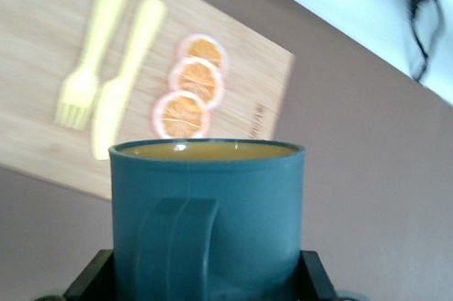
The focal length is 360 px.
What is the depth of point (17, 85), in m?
0.304
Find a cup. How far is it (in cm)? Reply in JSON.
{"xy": [207, 210], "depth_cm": 10.2}
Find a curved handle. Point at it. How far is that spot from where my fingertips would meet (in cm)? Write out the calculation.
Where the fingertips would meet: at (207, 276), depth ≈ 16.4 cm
Curved handle: at (175, 236), depth ≈ 9.5 cm
Forward = object depth - fingertip depth = 9.5 - 16.4 = -6.9 cm
Right of the fingertips ≈ -0.4 cm
Down from the fingertips ≈ -3.7 cm
Distance = √(forward² + right² + down²) = √((-6.9)² + (-0.4)² + (-3.7)²) = 7.8 cm
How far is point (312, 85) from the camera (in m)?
0.478
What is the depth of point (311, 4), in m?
0.499
